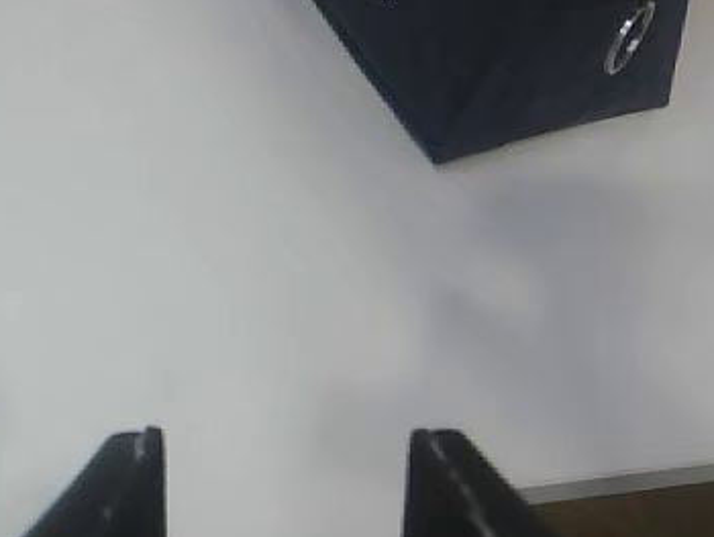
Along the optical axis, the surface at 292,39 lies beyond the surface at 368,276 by 2.4 in.
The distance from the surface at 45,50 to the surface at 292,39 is 3.9 in.
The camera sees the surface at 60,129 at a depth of 14.2 in.
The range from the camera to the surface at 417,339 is 13.3 in.
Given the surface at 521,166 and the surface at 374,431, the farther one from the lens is the surface at 521,166.
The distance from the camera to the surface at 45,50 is 15.0 in.
